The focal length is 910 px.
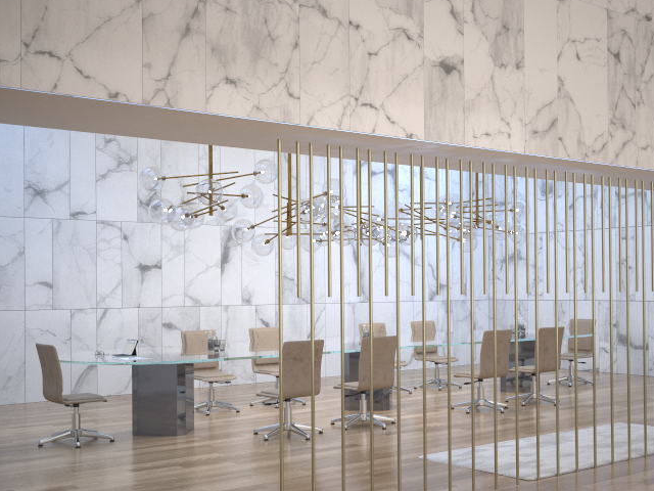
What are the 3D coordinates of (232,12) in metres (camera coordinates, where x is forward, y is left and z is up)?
(5.19, 0.53, 1.31)

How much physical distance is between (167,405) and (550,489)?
4353 millimetres

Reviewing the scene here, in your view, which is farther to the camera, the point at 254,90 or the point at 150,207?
the point at 150,207

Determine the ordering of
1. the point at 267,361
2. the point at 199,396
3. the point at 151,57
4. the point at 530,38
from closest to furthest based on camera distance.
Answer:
the point at 151,57
the point at 530,38
the point at 267,361
the point at 199,396

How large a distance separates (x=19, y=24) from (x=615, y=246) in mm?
12678

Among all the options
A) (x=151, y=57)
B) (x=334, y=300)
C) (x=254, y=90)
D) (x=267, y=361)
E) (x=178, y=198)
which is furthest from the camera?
(x=334, y=300)

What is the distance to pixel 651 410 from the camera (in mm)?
10717

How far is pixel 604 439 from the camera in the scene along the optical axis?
8.66m

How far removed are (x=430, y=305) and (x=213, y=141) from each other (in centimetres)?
1120

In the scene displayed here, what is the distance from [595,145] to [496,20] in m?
1.37

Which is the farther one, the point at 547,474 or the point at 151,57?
the point at 547,474

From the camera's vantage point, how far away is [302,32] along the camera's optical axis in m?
5.48

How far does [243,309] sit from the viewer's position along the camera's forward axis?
14.4 metres

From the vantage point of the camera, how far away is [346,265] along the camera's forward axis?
51.4ft

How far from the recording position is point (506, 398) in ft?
38.4

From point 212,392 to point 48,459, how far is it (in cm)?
323

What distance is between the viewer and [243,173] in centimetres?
1454

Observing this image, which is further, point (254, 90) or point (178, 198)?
point (178, 198)

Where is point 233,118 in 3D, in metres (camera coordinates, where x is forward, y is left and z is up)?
(5.24, 0.53, 0.72)

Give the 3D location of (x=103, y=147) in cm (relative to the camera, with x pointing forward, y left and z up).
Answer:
(1318, 318, 139)

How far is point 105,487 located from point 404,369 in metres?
9.83

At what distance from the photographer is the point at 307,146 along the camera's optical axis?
6.30 m

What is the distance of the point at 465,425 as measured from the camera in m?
9.84
